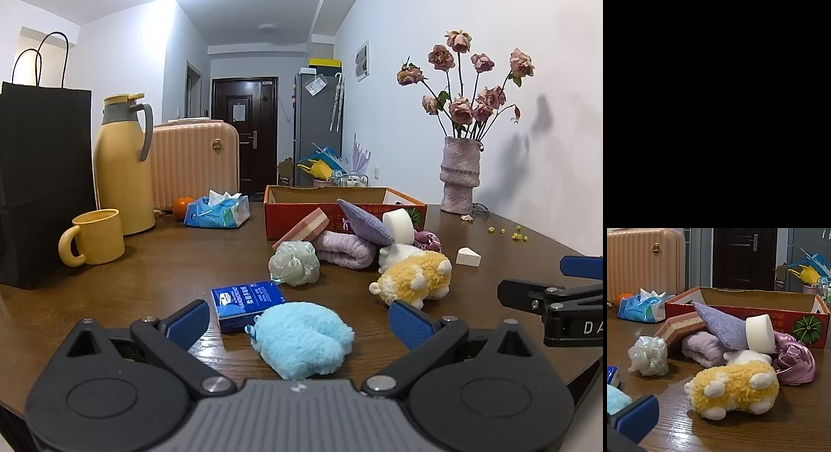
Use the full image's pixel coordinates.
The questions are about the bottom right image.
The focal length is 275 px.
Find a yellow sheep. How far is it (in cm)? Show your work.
Position in the image: (735, 389)
Opposite edges: (685, 391), (777, 379)
Size in pixels = √((777 - 685)² + (391 - 379)²) = 93 px
Actual size ≈ 10.4 cm
Depth = focal length · actual size / size in pixels = 275 · 10.4 / 93 = 30.8 cm
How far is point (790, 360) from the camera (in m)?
0.365
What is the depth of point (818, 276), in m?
2.702
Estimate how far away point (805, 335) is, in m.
0.519
